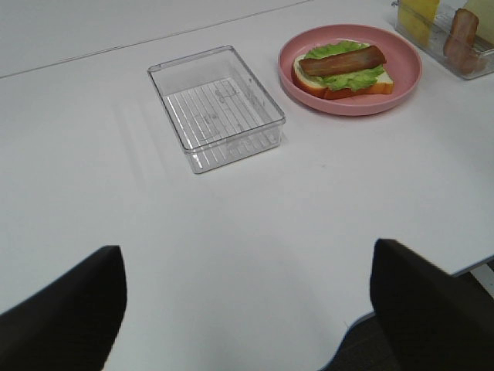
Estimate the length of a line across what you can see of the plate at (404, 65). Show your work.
True span ≈ 20.4 cm
Edge pixels: (279, 69), (421, 69)
Span in the image = 421 - 279 = 142 px
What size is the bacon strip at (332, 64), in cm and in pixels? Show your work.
True span ≈ 12.3 cm
Edge pixels: (303, 70), (382, 54)
Span in the image = sqrt((382 - 303)^2 + (70 - 54)^2) = 81 px
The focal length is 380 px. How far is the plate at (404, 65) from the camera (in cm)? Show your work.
Distance = focal length * true span / span in the image = 380 * 20.4 / 142 = 54.6 cm
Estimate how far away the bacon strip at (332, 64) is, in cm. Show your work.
Distance = focal length * true span / span in the image = 380 * 12.3 / 81 = 57.7 cm
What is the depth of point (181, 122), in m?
0.542
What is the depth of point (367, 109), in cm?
51.3
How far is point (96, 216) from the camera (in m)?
0.440
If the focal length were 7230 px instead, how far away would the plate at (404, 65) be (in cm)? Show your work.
Distance = focal length * true span / span in the image = 7230 * 20.4 / 142 = 1038.7 cm
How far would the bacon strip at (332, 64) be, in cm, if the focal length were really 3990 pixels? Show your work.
Distance = focal length * true span / span in the image = 3990 * 12.3 / 81 = 605.9 cm
